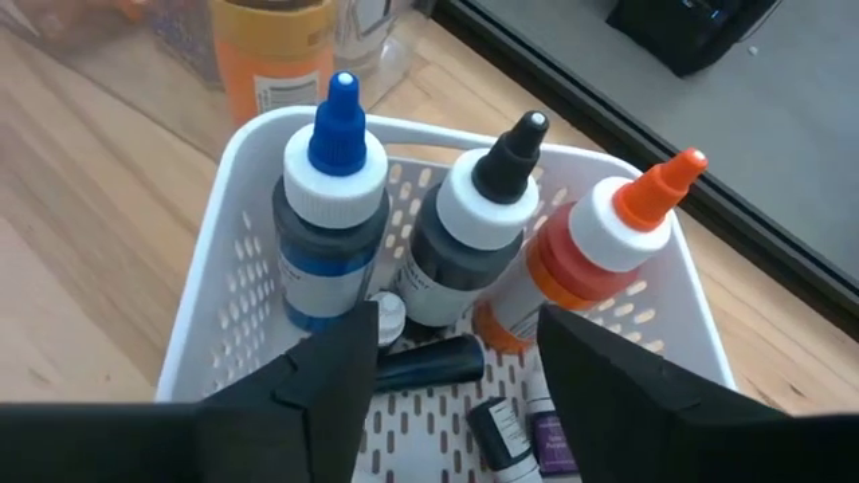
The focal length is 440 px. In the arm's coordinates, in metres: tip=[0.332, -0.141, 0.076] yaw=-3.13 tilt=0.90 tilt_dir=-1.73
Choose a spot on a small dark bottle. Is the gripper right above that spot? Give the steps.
Small dark bottle: pixel (478, 207)
Where the gripper would land: (412, 382)
Error right in the picture: about 0.002 m
Error up in the picture: about 0.029 m
Picture right, in the arm's axes = (cos(yaw), sin(yaw)) = (cos(-3.13), sin(-3.13)) = (-1.000, -0.012)
Picture up, in the arm's axes = (-sin(yaw), cos(yaw)) = (0.012, -1.000)
Move = error right * picture right + error up * picture up = 0.002 * (-1.000, -0.012) + 0.029 * (0.012, -1.000) = (-0.002, -0.029) m
Target = tip + move = (0.332, -0.141) + (-0.002, -0.029) = (0.330, -0.170) m
Distance to move = sqrt((-0.002)^2 + (-0.029)^2) = 0.029 m
Lined up (within 0.02 m)? 0.029 >= 0.02, so no
